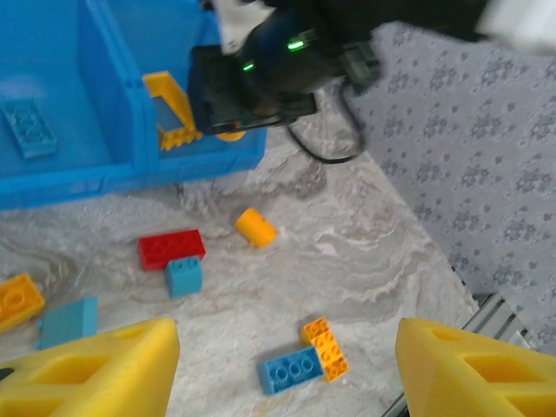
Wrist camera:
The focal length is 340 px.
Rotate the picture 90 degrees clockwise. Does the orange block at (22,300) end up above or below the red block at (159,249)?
Above.
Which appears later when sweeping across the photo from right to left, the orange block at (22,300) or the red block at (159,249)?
The orange block.
